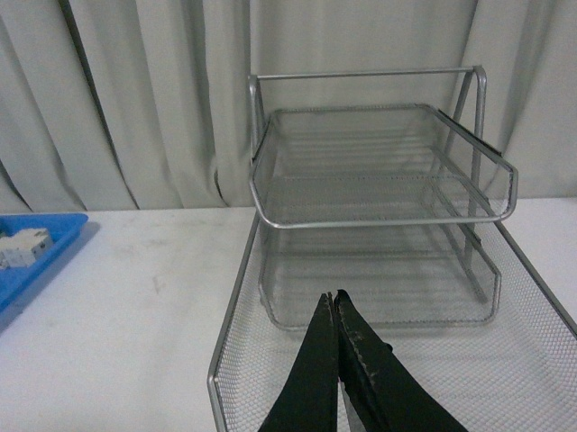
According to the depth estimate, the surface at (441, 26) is 0.501 meters from the camera.
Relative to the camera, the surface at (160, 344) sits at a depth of 0.415 meters.
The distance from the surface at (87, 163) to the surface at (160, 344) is 0.375 meters.
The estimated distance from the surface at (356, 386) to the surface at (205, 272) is 0.473 meters.
